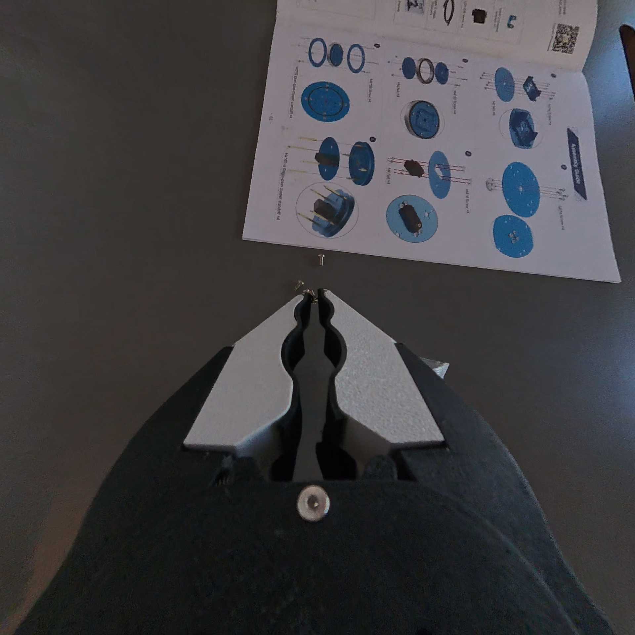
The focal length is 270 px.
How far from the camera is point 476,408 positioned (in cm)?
17.5

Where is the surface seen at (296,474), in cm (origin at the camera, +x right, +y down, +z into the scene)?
(-1.2, 9.2, 15.6)

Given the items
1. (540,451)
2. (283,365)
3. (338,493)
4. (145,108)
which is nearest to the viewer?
(338,493)

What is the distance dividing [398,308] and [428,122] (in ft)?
0.541

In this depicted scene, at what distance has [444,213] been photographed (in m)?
0.204

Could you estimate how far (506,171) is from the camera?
0.218 meters

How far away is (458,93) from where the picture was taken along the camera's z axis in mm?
230

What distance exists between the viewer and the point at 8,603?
130mm

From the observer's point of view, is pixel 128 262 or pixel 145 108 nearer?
pixel 128 262

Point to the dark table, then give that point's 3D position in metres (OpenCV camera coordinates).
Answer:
[120, 206], at (-0.134, -0.076, 0.182)

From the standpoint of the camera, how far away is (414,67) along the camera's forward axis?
0.756 ft

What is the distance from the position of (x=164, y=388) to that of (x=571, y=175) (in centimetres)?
35.1

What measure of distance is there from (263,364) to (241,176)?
0.165m

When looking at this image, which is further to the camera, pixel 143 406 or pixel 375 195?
pixel 375 195

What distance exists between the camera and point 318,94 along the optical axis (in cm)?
21.7

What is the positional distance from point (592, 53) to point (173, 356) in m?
0.460

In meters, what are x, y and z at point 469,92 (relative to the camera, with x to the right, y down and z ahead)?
(0.132, -0.195, 0.231)

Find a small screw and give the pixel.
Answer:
(314, 299)

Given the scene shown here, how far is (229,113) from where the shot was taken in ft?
0.675
